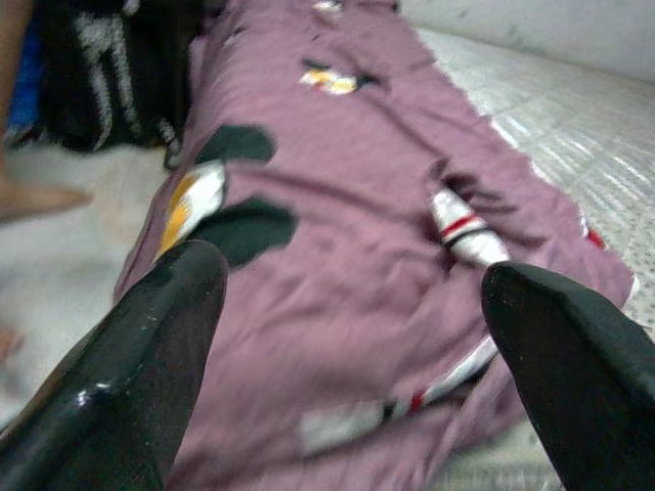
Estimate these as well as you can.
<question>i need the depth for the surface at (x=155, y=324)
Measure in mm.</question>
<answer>65 millimeters</answer>
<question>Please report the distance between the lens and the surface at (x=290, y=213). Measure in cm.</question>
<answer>33.1 centimeters</answer>
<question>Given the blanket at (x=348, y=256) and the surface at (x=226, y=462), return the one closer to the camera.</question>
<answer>the surface at (x=226, y=462)</answer>
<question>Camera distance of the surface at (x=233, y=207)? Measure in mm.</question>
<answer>339 millimeters</answer>
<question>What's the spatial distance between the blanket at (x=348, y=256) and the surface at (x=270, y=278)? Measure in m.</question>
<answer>0.061 meters</answer>
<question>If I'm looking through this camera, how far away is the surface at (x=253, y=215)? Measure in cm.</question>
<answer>33.2 centimeters</answer>
